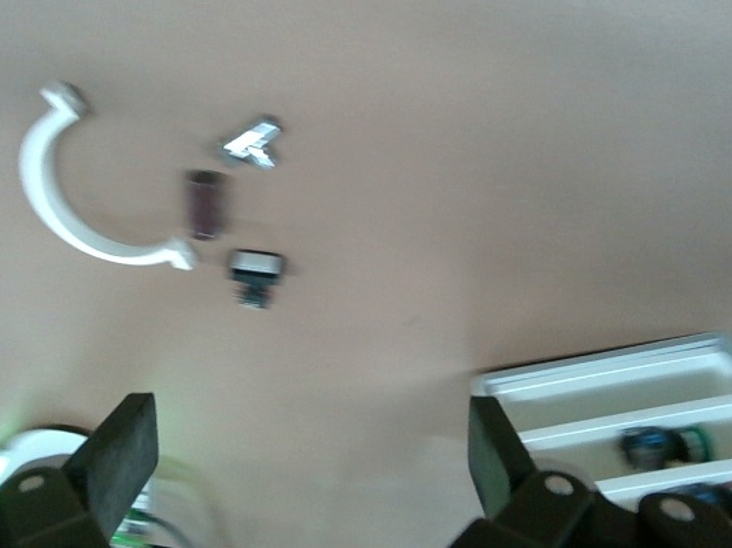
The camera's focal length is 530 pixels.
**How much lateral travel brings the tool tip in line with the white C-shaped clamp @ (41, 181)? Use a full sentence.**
The arm's lateral step to align the jaws with the white C-shaped clamp @ (41, 181) is 27.3 centimetres to the left.

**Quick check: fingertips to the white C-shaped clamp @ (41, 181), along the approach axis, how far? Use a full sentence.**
Along the gripper's pointing direction, the white C-shaped clamp @ (41, 181) lies ahead of the fingertips by 33.3 centimetres.

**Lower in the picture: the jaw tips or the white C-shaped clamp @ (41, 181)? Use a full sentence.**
In the picture, the jaw tips appear lower than the white C-shaped clamp @ (41, 181).

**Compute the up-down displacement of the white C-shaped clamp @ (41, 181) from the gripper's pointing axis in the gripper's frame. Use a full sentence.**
The up/down move of the end effector in its own frame that lines it up with the white C-shaped clamp @ (41, 181) is 7.4 centimetres up.

